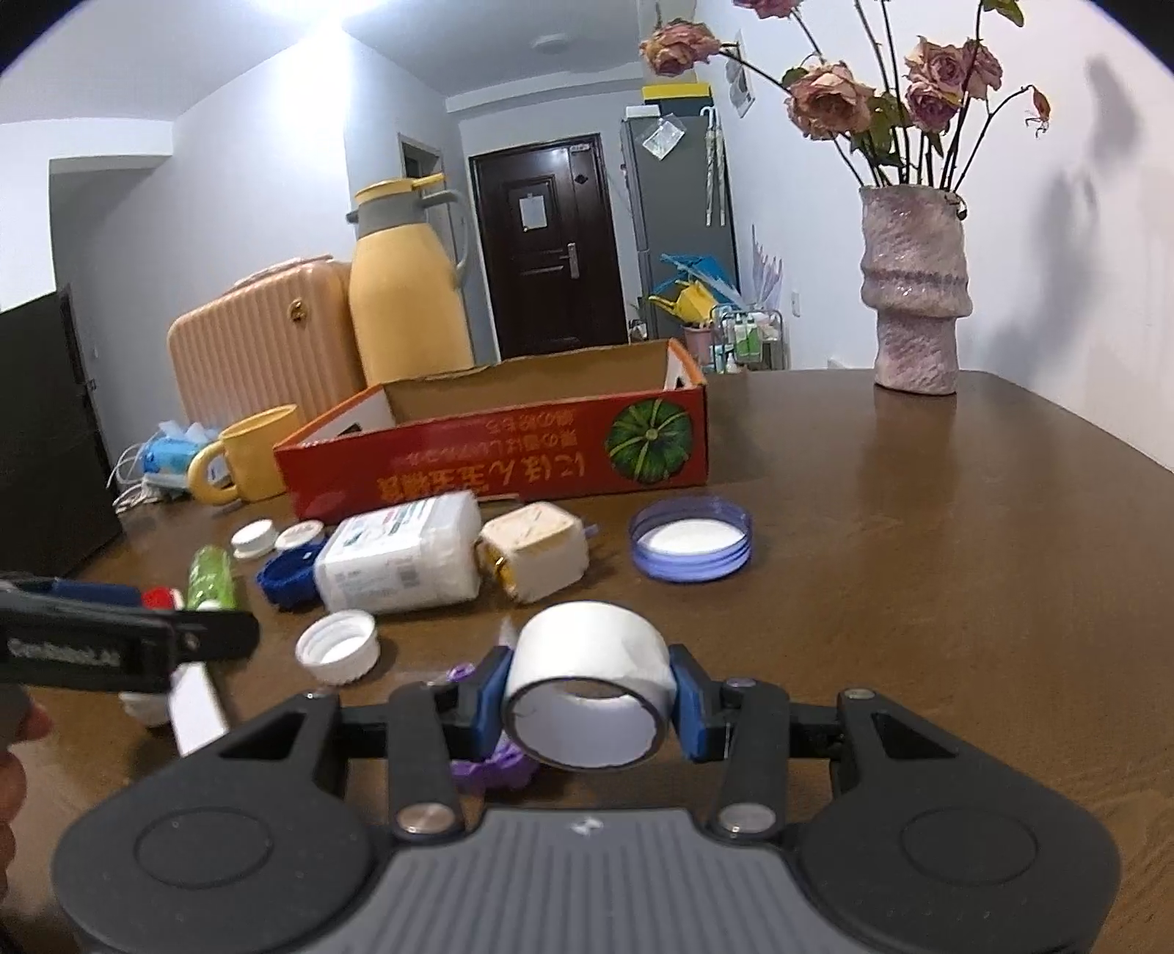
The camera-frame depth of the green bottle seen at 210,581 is 28.3 cm.
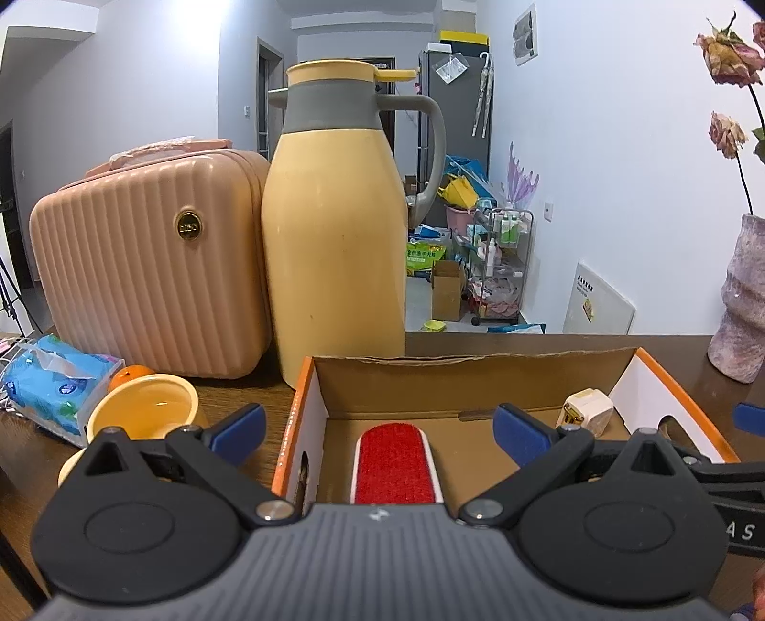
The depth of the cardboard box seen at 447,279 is 201.7 cm.
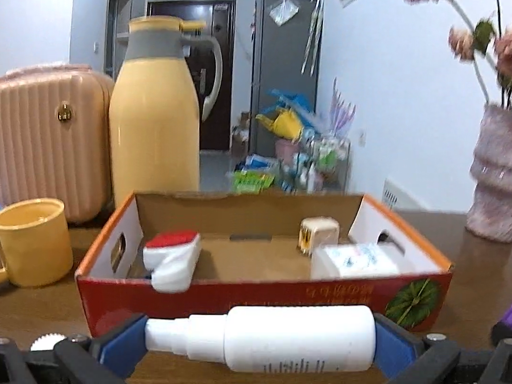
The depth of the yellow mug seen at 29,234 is 33.0 cm.
